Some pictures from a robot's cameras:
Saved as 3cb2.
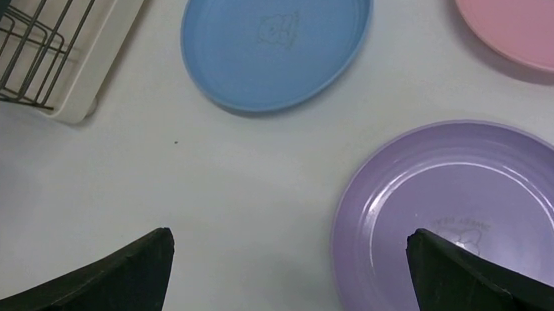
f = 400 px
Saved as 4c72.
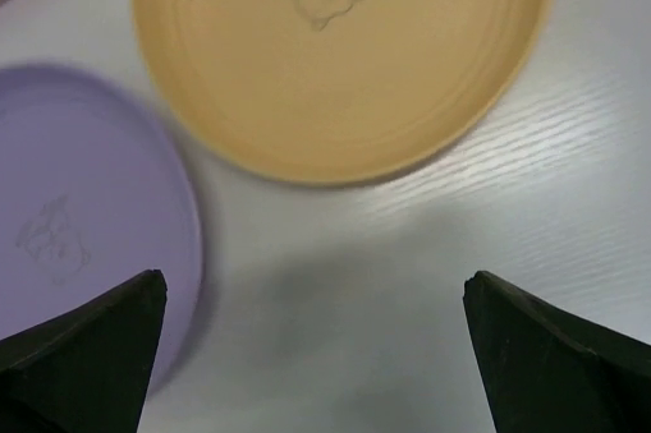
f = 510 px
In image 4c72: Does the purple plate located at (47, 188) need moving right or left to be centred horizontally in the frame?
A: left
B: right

B

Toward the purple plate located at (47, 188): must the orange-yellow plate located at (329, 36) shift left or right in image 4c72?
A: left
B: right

A

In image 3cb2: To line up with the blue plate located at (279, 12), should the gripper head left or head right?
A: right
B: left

B

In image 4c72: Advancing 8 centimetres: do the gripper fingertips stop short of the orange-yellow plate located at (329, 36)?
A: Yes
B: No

A

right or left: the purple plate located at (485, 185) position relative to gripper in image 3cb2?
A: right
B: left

A

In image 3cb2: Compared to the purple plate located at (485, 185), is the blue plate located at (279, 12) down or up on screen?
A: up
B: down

A

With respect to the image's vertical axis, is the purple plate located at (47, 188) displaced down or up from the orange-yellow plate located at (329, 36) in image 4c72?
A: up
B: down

B

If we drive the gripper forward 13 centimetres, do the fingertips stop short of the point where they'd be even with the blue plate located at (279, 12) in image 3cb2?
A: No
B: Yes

B

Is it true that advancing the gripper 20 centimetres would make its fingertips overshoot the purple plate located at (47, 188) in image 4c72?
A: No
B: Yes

B

